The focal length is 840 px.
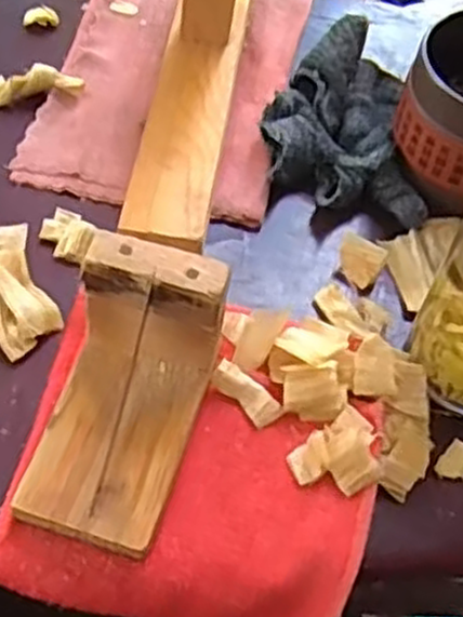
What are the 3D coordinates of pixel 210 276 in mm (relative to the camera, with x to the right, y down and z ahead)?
(-9, -14, 348)

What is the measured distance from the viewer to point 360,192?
47.9 cm

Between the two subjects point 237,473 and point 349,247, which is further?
point 349,247

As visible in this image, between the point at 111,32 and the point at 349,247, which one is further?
the point at 111,32

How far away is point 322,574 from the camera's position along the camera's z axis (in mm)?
366

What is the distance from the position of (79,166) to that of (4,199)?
47 millimetres

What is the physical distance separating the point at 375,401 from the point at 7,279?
0.632 feet

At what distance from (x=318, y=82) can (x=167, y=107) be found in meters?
0.09

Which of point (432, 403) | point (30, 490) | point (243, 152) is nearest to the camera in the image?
point (30, 490)

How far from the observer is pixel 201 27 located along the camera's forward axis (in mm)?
521

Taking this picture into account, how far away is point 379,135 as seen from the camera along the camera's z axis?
0.49 m

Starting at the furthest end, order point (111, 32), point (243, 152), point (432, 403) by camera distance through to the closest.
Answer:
point (111, 32)
point (243, 152)
point (432, 403)

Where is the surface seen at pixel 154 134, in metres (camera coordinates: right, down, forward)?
(-0.045, -0.101, 0.483)

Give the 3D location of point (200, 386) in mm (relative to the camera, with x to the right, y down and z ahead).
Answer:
(-14, 36, 390)

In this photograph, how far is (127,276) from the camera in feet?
1.15

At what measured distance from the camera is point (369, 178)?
481 millimetres

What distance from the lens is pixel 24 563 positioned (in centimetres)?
35.4

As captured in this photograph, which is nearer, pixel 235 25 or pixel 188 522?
pixel 188 522

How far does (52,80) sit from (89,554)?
0.953 feet

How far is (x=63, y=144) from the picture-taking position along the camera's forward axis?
1.617 ft

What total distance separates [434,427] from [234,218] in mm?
155

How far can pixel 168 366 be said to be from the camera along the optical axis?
39.3 centimetres

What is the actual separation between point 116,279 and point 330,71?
0.23 metres
